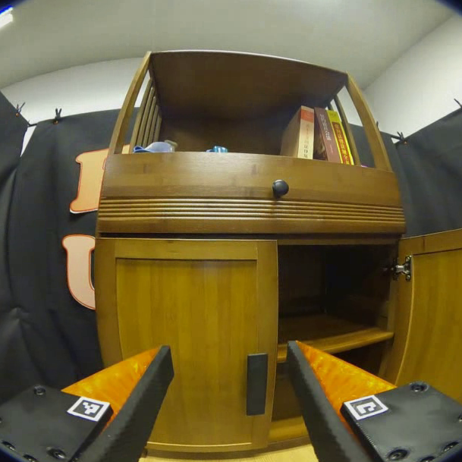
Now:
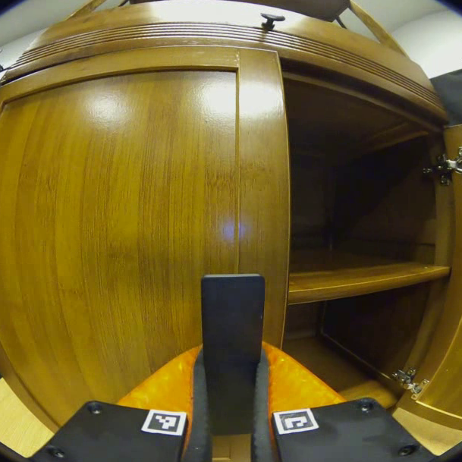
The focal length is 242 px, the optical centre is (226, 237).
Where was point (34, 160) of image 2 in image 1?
[151, 298]
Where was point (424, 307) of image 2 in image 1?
[381, 356]
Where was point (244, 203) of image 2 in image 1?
[262, 323]
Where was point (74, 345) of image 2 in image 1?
[176, 385]
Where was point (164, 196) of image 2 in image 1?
[227, 321]
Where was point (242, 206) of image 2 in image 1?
[261, 324]
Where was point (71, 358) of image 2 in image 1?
[172, 392]
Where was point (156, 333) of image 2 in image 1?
[222, 377]
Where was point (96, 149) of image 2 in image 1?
[191, 298]
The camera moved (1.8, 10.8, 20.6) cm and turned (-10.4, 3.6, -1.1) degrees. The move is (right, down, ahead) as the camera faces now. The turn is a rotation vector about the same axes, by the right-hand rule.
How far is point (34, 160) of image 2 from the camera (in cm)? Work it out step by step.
Match in image 1: (151, 298)
Lens distortion: too large to triangulate
Estimated depth ~ 13.8 cm
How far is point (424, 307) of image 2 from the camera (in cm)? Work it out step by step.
Match in image 1: (381, 356)
Lens distortion: too large to triangulate
Estimated depth ~ 26.1 cm
